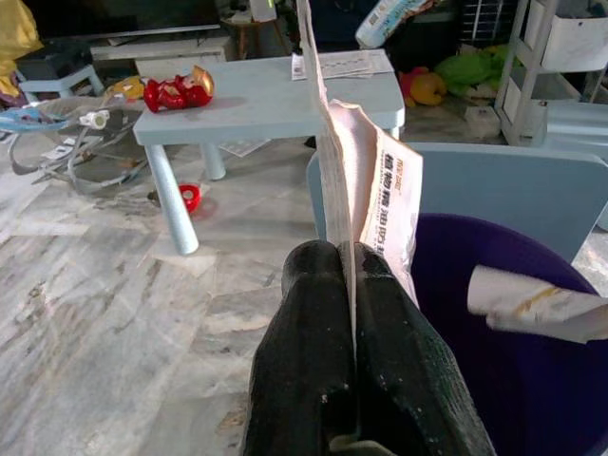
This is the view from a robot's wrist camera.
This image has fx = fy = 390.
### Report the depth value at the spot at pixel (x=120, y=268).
Somewhere near 126.1 centimetres.

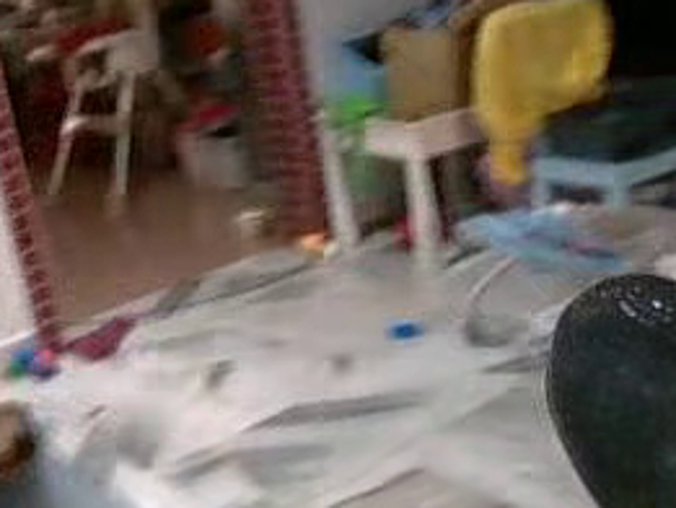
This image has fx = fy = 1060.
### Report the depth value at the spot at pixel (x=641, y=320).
Somewhere near 9.6 centimetres.

